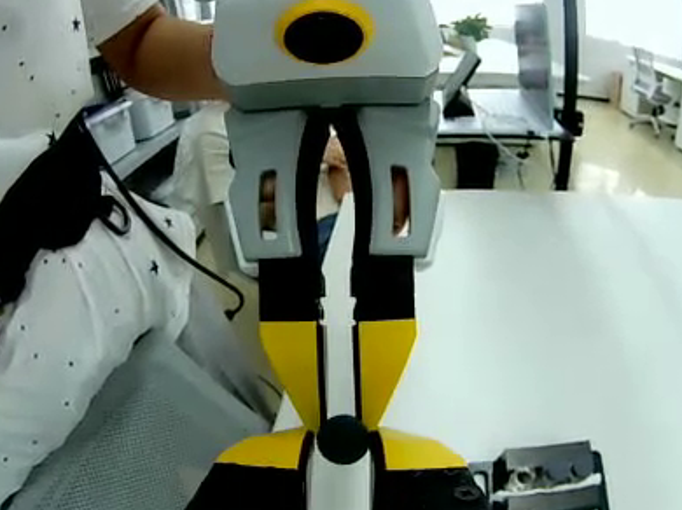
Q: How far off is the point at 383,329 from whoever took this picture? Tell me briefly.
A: Along the camera's viewing axis, the point at 383,329 is 12.4 cm out.
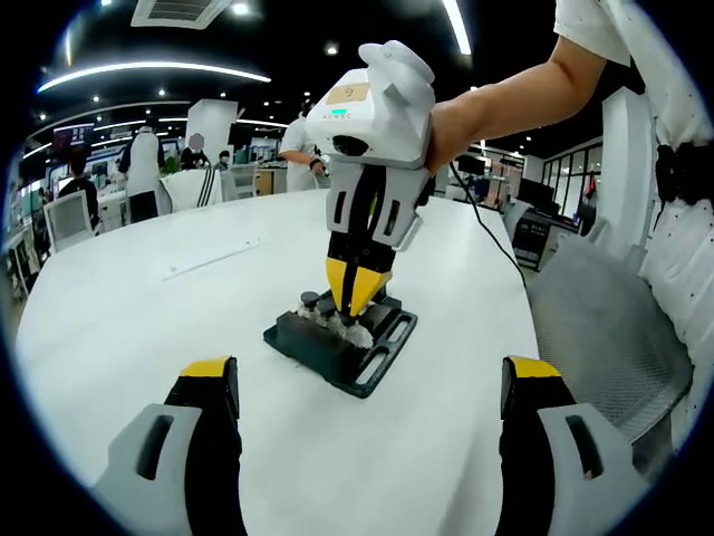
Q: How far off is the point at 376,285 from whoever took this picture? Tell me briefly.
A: Along the camera's viewing axis, the point at 376,285 is 18.3 cm out.
